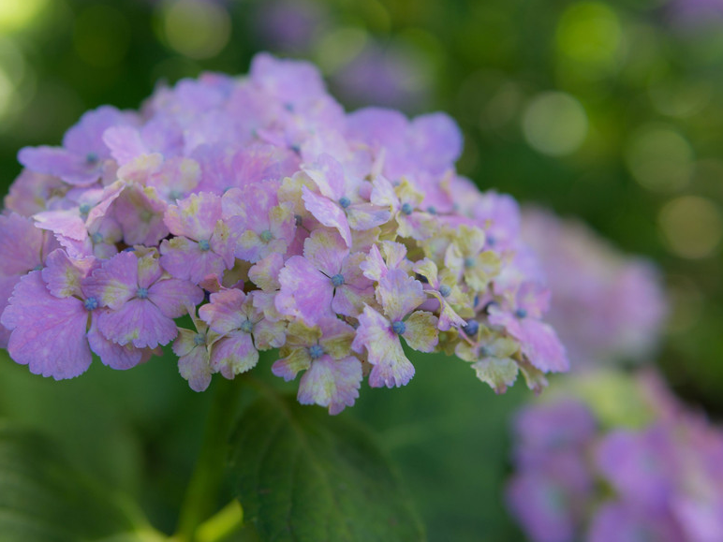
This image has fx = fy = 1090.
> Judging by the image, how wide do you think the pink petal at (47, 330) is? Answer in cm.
2.5 centimetres
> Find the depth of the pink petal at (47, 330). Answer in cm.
24.5 centimetres
